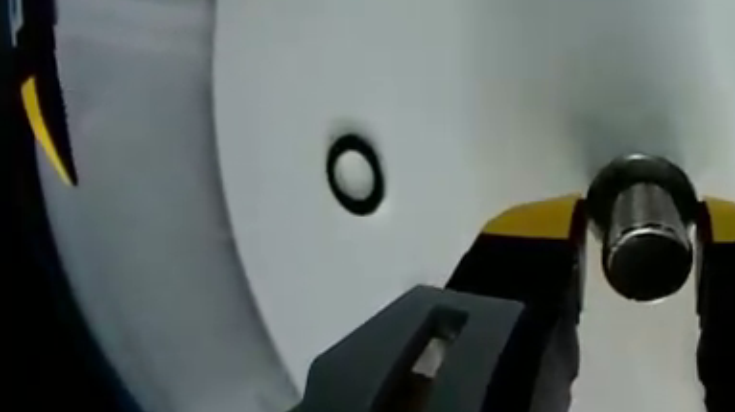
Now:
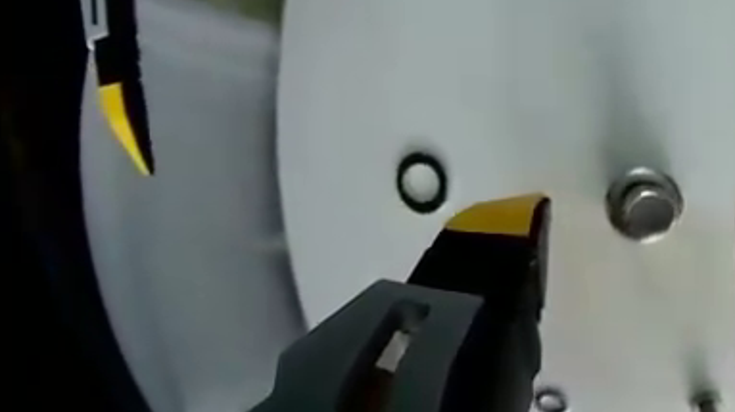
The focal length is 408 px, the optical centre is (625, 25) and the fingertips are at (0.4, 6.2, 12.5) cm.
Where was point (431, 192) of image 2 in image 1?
[368, 187]
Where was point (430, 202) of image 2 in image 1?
[369, 198]
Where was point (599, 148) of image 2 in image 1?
[582, 133]
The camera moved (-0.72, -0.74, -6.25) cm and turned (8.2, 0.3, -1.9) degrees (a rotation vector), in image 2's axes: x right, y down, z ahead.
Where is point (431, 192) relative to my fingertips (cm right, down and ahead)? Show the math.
In image 1: (368, 187)
Lens distortion: too large to triangulate
Estimated depth ≈ 19.2 cm
Right of the camera ≈ -10.7 cm
Down from the camera ≈ 9.2 cm
Offset = (right, down, depth) − fingertips = (-10.7, 9.2, 19.2) − (0.4, 6.2, 12.5) = (-11.1, 3.0, 6.7) cm
Between the fingers? no
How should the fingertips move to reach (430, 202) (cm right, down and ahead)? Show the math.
In image 1: (369, 198)
Lens distortion: too large to triangulate
Estimated depth ≈ 19.0 cm
Right of the camera ≈ -10.7 cm
Down from the camera ≈ 9.7 cm
Offset = (right, down, depth) − fingertips = (-10.7, 9.7, 19.0) − (0.4, 6.2, 12.5) = (-11.1, 3.5, 6.5) cm
Between the fingers? no
